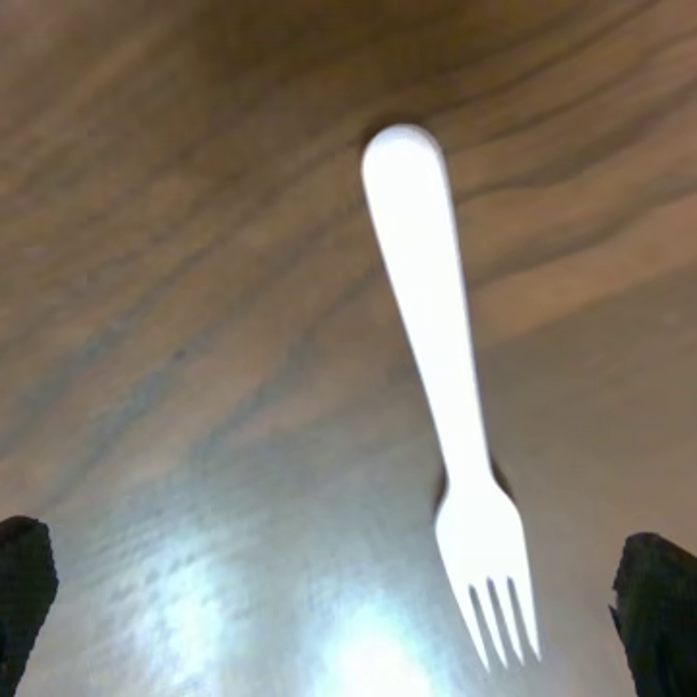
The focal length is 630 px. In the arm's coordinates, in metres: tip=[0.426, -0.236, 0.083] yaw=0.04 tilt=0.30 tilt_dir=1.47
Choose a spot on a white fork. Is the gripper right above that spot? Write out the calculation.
White fork: at (479, 529)
Where the gripper would land: (316, 420)
Error right in the picture ≈ 0.051 m
Error up in the picture ≈ -0.035 m
Picture right, in the arm's axes = (cos(yaw), sin(yaw)) = (cos(0.04), sin(0.04)) = (0.999, 0.040)
Picture up, in the arm's axes = (-sin(yaw), cos(yaw)) = (-0.040, 0.999)
Move = error right × picture right + error up × picture up = 0.051 × (0.999, 0.040) + (-0.035) × (-0.040, 0.999) = (0.052, -0.033) m
Target = tip + move = (0.426, -0.236) + (0.052, -0.033) = (0.478, -0.269) m
Length of the move = √(0.052² + (-0.033)²) = 0.062 m
Lined up (within 0.02 m)? 0.062 ≥ 0.02, so no
